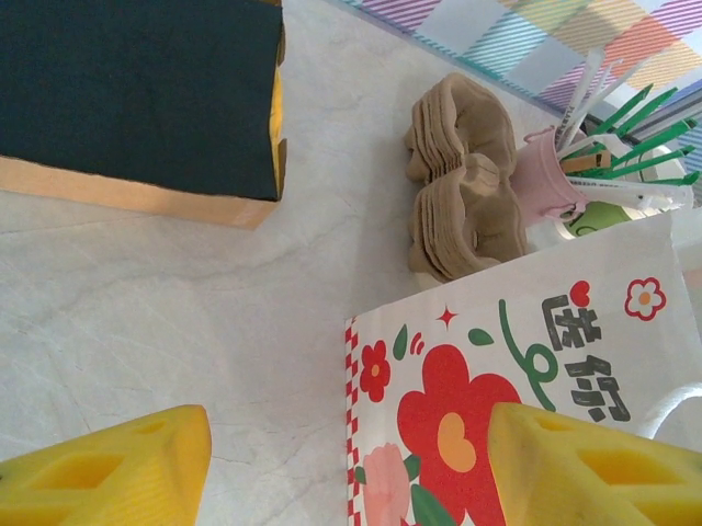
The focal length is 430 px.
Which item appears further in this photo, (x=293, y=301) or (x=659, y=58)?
(x=659, y=58)

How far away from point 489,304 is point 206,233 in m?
0.222

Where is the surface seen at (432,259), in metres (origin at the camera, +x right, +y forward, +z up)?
(0.079, 0.388, 0.005)

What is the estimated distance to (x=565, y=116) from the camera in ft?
1.458

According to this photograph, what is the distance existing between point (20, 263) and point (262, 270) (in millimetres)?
165

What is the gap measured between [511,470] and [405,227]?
0.386 meters

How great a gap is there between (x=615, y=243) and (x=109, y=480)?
0.646 feet

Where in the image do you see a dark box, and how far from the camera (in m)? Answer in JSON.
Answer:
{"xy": [133, 89], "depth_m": 0.304}

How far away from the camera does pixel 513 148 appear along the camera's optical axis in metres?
0.455

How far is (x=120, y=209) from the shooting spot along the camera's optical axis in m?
0.315

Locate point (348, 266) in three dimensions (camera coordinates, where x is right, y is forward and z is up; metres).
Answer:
(0.003, 0.407, -0.002)

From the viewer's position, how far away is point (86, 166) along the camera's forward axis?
264 millimetres

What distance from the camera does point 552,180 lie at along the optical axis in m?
0.449

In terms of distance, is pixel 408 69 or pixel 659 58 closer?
pixel 408 69

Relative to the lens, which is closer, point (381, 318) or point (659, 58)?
point (381, 318)

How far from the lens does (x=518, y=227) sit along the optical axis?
42.3 cm

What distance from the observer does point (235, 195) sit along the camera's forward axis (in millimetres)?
305

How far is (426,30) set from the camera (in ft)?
1.927

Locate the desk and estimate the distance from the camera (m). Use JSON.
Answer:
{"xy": [166, 318], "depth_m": 0.310}
